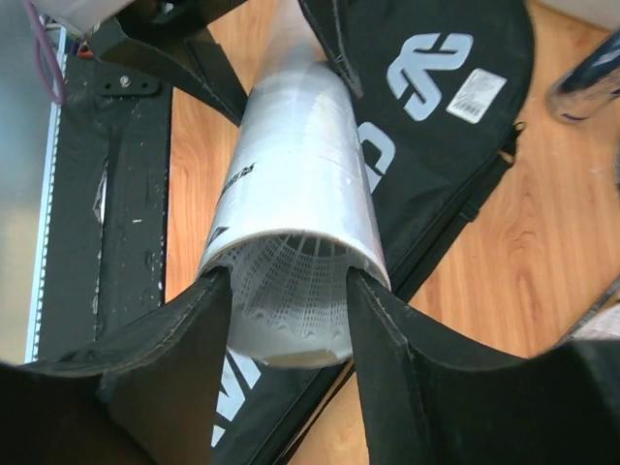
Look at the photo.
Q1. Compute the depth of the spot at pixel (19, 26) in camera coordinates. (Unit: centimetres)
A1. 45.4 cm

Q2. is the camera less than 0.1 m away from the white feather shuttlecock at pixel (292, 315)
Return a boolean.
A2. false

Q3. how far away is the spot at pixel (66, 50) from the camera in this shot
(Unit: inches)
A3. 17.7 in

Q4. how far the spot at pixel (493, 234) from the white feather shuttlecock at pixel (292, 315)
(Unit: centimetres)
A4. 33.3 cm

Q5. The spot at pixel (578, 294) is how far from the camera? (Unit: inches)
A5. 16.6 in

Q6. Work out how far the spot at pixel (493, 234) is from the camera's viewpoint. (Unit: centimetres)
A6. 43.1 cm

